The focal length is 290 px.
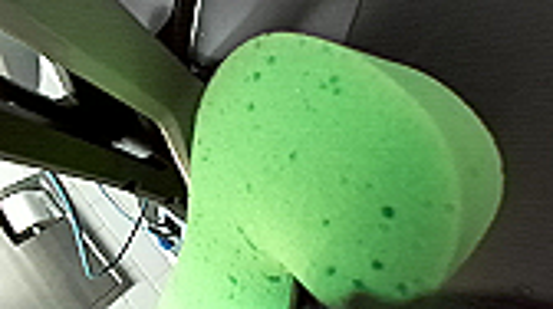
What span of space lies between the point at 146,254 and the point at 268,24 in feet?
2.968

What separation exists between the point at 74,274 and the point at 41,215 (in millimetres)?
196

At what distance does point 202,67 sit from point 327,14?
6.02 inches

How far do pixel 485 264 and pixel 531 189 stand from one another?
0.236ft

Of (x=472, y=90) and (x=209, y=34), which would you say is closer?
(x=472, y=90)

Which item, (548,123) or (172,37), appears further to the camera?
(172,37)

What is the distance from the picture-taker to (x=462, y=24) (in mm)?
169

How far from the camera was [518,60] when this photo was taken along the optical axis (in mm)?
160

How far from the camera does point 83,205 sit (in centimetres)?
91.2

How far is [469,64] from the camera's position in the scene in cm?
17.3

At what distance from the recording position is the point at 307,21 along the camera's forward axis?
0.248 meters

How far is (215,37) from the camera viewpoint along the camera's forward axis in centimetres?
30.7

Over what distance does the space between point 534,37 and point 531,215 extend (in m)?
0.111

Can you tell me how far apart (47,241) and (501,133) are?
1.046m

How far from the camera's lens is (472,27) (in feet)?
0.546

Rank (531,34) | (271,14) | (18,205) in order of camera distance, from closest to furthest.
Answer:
(531,34)
(271,14)
(18,205)

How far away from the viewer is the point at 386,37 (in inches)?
7.60

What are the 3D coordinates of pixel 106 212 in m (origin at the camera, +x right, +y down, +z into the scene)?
(-0.528, 0.180, 0.935)

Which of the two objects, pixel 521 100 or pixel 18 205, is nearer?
pixel 521 100

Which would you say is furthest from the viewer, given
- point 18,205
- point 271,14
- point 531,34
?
point 18,205

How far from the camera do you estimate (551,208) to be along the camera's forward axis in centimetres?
17.9

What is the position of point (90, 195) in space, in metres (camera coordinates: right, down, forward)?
(-0.579, 0.125, 0.930)

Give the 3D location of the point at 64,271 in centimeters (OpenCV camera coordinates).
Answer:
(-58.3, 32.6, 81.5)
